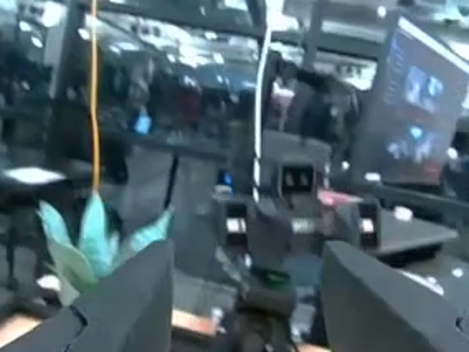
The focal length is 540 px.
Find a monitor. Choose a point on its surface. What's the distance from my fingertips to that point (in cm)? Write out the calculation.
Where the fingertips would meet: at (245, 264), depth ~ 11.0 cm
Monitor: at (413, 106), depth ~ 133.4 cm
Ahead = object depth - fingertip depth = 133.4 - 11.0 = 122.4 cm
Right of the fingertips ~ 53.3 cm
Down from the fingertips ~ -18.0 cm
Total distance = sqrt(ahead**2 + right**2 + down**2) = sqrt(122.4**2 + 53.3**2 + (-18.0)**2) = 134.7 cm
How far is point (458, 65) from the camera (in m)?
1.486
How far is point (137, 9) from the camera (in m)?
3.539
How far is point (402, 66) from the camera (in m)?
1.229
